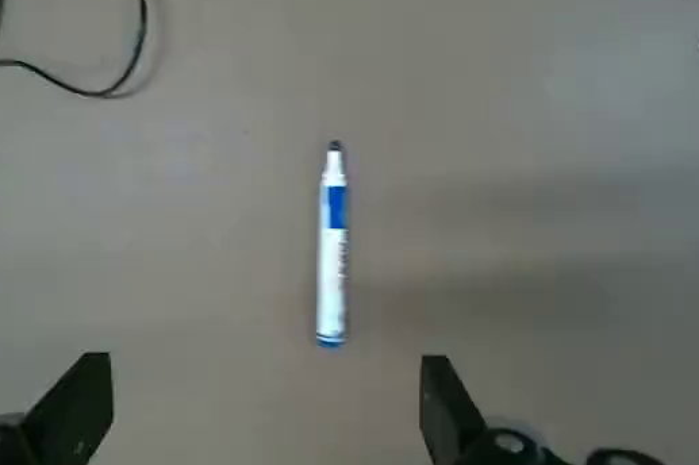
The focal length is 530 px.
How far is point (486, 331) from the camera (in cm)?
34.9
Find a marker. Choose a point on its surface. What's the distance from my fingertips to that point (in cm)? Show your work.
Where the fingertips would meet: at (269, 362), depth: about 15.6 cm
Marker: at (331, 192), depth: about 34.8 cm
Forward = object depth - fingertip depth = 34.8 - 15.6 = 19.2 cm
Right of the fingertips: about 3.1 cm
Down from the fingertips: about -5.1 cm
Total distance = sqrt(forward^2 + right^2 + down^2) = sqrt(19.2^2 + 3.1^2 + (-5.1)^2) = 20.1 cm
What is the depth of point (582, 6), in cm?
33.5
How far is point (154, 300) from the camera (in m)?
0.370
